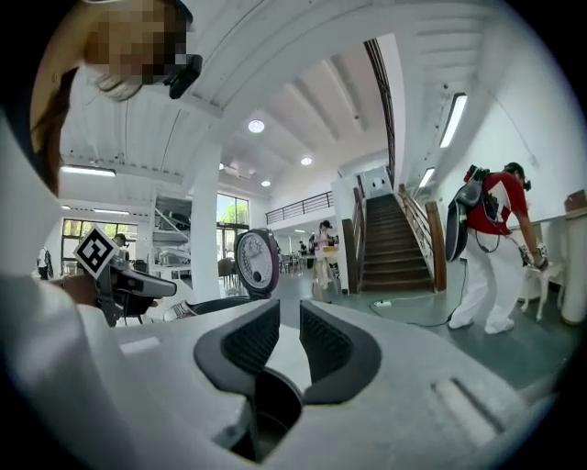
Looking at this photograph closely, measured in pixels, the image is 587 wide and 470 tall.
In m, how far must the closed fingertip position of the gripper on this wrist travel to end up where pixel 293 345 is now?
0.513

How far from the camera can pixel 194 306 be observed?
1.336 feet

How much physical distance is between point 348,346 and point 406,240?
3489mm

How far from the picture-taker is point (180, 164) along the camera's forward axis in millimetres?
2141

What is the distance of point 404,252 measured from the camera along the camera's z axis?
2.239 meters

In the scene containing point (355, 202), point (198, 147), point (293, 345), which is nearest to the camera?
point (293, 345)

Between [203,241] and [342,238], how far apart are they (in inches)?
81.87

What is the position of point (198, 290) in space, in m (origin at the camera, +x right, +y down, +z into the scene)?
(-0.941, 0.607, 1.208)

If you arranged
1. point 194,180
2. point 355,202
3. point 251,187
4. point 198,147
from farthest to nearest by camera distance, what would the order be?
point 251,187 > point 355,202 > point 198,147 > point 194,180

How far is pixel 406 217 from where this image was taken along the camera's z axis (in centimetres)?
303.9

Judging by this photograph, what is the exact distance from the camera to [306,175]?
659.1 cm

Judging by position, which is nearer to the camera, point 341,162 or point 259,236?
point 259,236

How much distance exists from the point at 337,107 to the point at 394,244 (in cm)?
487.9

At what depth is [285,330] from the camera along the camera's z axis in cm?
55.6

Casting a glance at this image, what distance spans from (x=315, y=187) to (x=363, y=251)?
4.434 metres

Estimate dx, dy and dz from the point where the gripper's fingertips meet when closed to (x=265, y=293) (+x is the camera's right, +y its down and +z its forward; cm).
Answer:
(-8.9, 18.8, 40.2)

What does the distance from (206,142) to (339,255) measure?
268.6cm

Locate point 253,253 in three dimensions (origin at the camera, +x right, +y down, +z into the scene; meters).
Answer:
(-0.153, 0.093, 0.563)

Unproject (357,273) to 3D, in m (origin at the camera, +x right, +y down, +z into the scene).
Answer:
(1.143, 0.707, 2.165)

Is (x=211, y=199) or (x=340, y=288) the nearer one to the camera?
(x=211, y=199)

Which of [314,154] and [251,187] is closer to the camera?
[314,154]

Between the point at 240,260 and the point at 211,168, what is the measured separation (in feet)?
4.929

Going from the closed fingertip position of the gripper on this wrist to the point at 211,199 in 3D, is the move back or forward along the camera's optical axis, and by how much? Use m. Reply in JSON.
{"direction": "forward", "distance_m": 1.371}

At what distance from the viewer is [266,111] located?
3.575m

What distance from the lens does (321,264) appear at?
8.538ft

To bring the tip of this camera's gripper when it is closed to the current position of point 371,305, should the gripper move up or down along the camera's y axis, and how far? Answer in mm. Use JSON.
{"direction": "down", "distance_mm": 943}

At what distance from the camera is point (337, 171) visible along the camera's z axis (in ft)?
18.710
